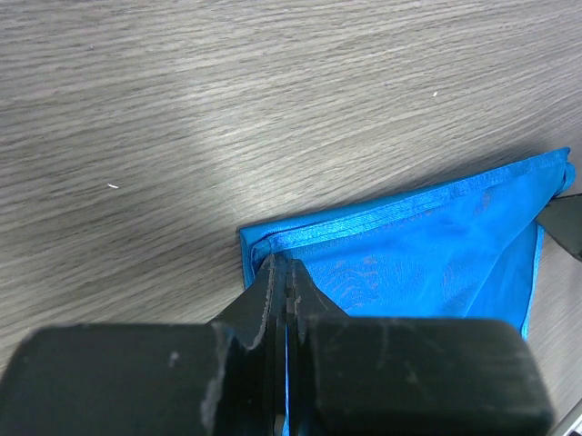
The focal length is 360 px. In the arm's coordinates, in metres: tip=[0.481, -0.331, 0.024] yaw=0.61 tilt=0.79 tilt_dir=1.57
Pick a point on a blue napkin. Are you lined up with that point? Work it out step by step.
Blue napkin: pixel (451, 249)
Spot straight below the gripper: (276, 259)
Offset right in the image ≈ 0.117 m
Offset up in the image ≈ -0.014 m (measured parallel to the ground, though from here the point appears above the landing spot)
Image right, in the arm's axes = (cos(yaw), sin(yaw)) = (cos(0.61), sin(0.61)) = (0.820, 0.573)
Image up, in the arm's axes = (-sin(yaw), cos(yaw)) = (-0.573, 0.820)
Move = offset right * image right + offset up * image up = 0.117 * (0.820, 0.573) + (-0.014) * (-0.573, 0.820) = (0.104, 0.056) m
Target = tip + move = (0.481, -0.331) + (0.104, 0.056) = (0.585, -0.275) m
Distance to move = sqrt(0.104^2 + 0.056^2) = 0.118 m
Lined up (within 0.02 m)? 0.118 >= 0.02, so no
